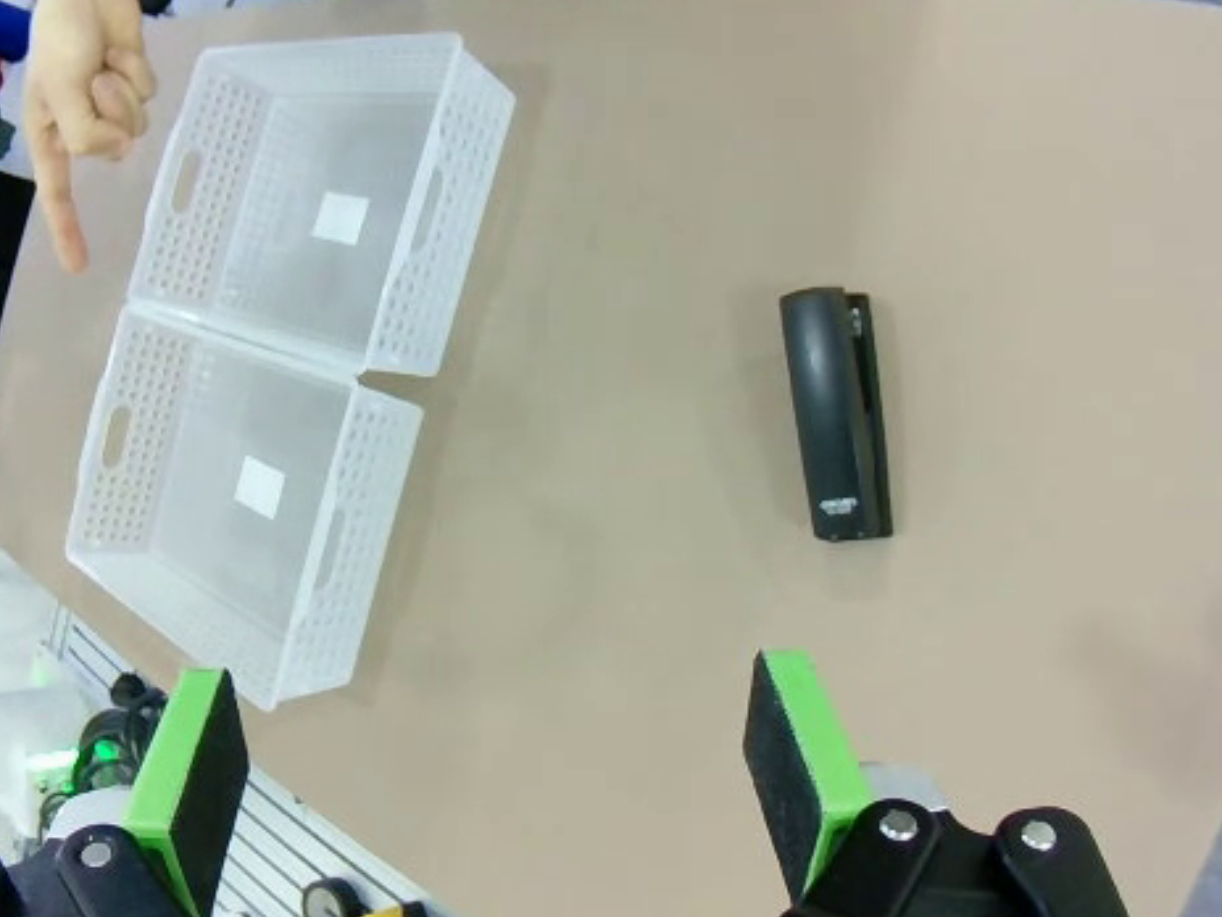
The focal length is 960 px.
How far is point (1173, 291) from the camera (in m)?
0.352
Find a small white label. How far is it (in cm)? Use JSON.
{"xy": [259, 486], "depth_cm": 70.1}
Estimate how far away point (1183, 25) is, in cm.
35.2
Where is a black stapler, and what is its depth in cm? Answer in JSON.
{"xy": [828, 320], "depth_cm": 40.7}
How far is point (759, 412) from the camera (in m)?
0.475
